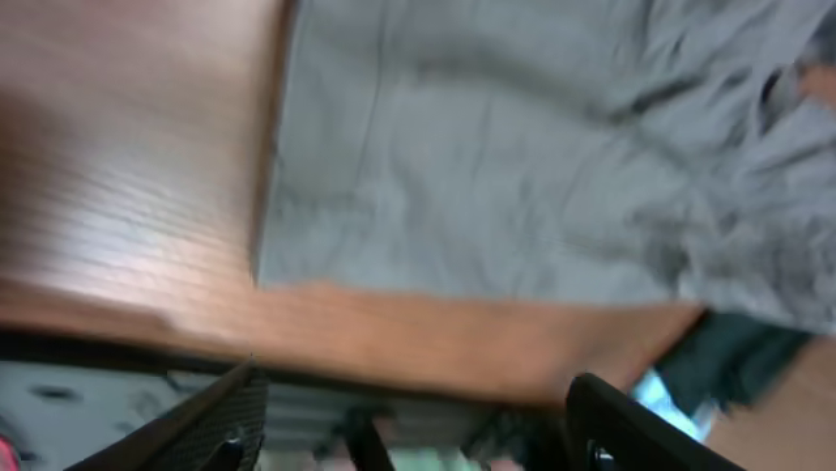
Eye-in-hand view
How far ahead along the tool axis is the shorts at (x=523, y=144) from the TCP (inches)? 7.9 in
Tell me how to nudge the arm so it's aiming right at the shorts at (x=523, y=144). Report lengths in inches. 2.6 in right, 0.2 in up
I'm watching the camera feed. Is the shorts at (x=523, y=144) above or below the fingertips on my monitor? above
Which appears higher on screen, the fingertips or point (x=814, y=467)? the fingertips
